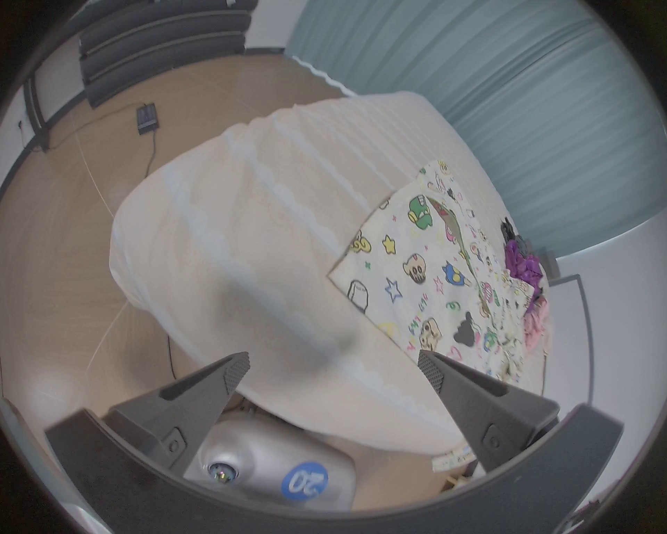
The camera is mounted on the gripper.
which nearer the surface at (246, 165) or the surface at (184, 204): The surface at (184, 204).
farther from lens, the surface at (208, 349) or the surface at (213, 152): The surface at (213, 152).
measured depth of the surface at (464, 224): 33.4 cm.
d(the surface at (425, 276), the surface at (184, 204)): 25.9 cm.
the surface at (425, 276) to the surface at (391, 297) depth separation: 3.6 cm.
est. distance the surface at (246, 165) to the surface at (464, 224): 41.4 cm.
